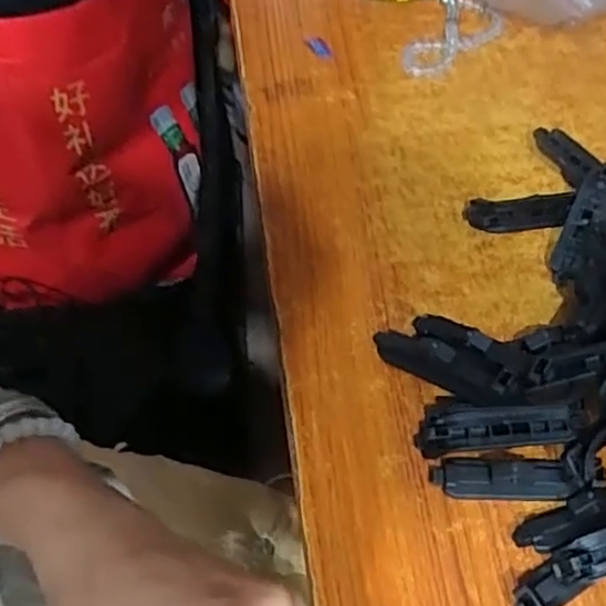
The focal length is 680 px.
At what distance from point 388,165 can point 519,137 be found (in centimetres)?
8.3

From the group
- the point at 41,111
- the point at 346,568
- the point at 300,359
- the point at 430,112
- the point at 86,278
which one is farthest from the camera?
the point at 86,278

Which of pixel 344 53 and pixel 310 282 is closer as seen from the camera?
pixel 310 282

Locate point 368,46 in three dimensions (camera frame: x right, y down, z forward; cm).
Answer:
(4.8, -16.4, 46.6)

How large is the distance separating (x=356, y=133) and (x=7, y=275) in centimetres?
43.8

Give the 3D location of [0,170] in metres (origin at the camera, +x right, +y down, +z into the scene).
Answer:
(-0.232, -0.099, 0.600)

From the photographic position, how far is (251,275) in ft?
3.908

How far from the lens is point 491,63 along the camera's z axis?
454 millimetres

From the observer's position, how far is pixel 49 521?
0.246m

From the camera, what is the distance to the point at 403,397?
0.322 meters

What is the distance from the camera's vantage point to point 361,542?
28.6 cm

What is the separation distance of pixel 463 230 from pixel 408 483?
0.501 ft

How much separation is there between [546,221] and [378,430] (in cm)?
15.8

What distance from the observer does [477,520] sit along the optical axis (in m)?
0.285

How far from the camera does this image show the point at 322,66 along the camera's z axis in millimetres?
454

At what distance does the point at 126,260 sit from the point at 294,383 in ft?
1.410

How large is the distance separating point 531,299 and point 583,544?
13.9cm

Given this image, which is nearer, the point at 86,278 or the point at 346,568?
the point at 346,568

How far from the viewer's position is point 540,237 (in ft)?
1.223

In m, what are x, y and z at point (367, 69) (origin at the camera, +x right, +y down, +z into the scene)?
(0.046, -0.146, 0.454)

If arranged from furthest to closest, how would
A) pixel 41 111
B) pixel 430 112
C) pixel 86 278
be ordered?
1. pixel 86 278
2. pixel 41 111
3. pixel 430 112

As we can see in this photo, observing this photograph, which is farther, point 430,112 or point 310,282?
point 430,112

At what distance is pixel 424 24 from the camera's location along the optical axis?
0.475 m
